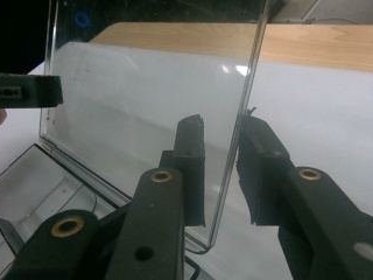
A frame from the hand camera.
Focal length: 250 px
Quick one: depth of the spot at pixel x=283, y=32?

303 mm

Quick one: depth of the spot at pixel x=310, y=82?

208 mm

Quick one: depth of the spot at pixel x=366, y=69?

220 mm

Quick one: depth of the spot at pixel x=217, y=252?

149 mm

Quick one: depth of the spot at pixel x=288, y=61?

268 mm

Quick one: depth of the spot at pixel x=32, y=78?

179 mm

